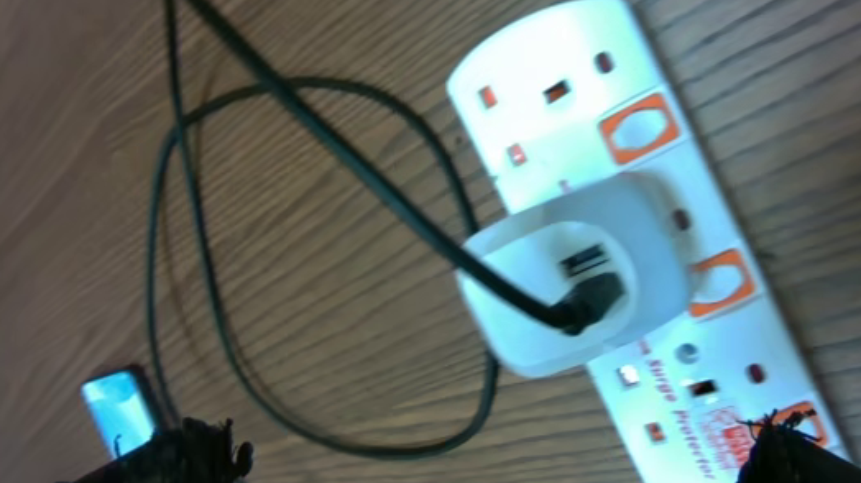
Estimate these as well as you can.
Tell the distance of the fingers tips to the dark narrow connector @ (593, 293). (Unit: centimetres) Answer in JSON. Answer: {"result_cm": 5.6}
